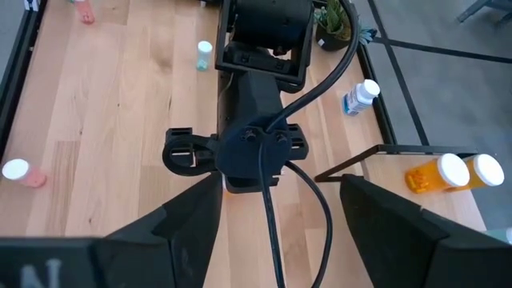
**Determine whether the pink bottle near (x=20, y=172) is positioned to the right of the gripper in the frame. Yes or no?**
No

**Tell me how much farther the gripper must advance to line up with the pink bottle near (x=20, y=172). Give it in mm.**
197 mm

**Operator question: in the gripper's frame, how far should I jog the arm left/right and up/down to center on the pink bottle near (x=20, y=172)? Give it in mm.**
Left 314 mm / down 95 mm

